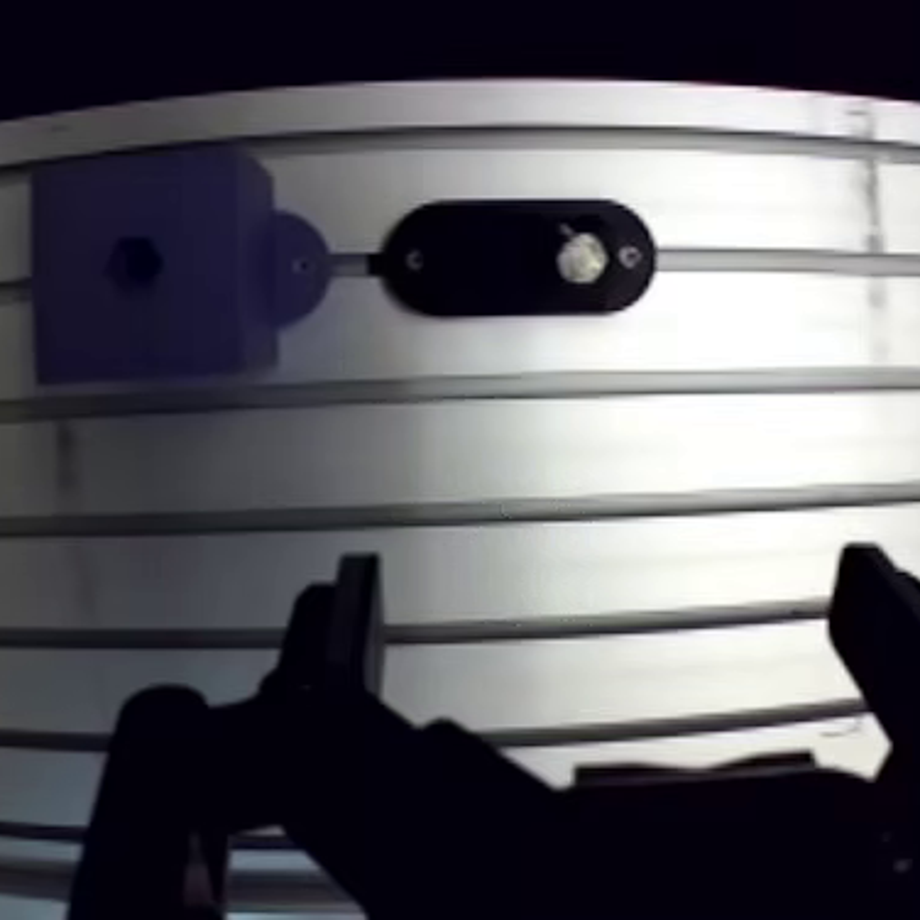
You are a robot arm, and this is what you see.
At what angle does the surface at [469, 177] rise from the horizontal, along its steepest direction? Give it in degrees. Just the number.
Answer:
0
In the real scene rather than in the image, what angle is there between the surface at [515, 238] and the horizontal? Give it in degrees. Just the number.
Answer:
3
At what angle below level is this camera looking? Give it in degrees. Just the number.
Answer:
82
